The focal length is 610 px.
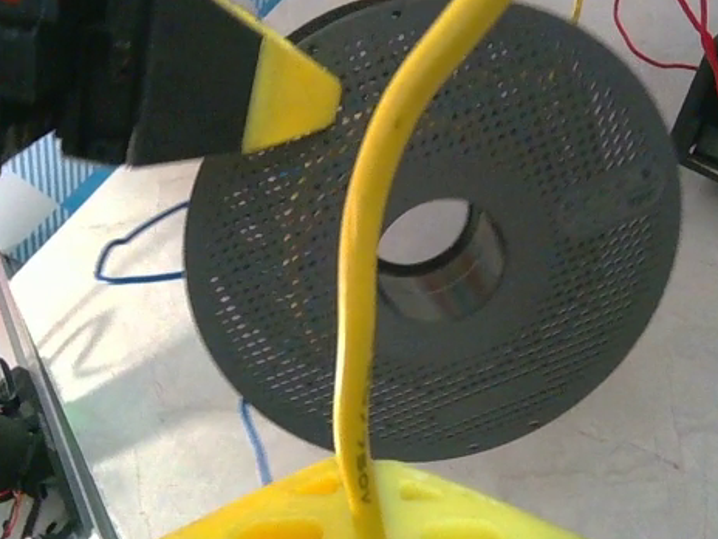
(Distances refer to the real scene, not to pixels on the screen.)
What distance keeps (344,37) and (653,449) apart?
10.02 inches

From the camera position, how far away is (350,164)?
7.96 inches

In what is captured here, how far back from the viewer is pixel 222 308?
0.707ft

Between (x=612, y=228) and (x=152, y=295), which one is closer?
(x=612, y=228)

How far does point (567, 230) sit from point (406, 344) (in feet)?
0.26

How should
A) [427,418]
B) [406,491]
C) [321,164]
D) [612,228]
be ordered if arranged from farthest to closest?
[427,418], [612,228], [321,164], [406,491]

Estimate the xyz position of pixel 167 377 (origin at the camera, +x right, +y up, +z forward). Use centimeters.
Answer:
(-15.5, -8.7, 49.4)

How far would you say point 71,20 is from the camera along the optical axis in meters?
0.15

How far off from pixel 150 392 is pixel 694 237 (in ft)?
1.34

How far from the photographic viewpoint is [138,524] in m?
0.43

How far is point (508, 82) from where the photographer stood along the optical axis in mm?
209

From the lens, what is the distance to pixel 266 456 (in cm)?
41.3

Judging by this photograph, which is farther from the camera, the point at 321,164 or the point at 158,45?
the point at 321,164

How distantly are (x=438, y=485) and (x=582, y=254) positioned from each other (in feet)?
0.60

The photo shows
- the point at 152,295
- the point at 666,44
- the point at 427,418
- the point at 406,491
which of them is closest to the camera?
the point at 406,491

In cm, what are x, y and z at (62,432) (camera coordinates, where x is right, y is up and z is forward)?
(-25.3, -13.9, 51.7)

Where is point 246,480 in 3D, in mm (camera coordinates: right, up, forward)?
(-75, -142, 410)

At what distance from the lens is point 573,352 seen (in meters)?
0.26

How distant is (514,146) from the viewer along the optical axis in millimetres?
219

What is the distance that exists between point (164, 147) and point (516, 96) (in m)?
0.12

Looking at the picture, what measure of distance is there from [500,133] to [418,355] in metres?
0.10

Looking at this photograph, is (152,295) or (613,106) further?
(152,295)

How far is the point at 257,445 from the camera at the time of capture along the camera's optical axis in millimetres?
421
